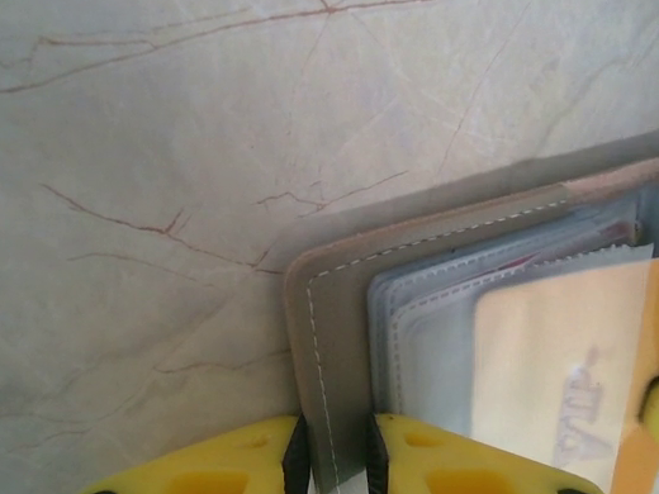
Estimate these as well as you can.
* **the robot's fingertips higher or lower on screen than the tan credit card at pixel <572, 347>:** Lower.
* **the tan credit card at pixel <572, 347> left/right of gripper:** Right.
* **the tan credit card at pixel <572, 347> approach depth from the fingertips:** 1.2 centimeters.
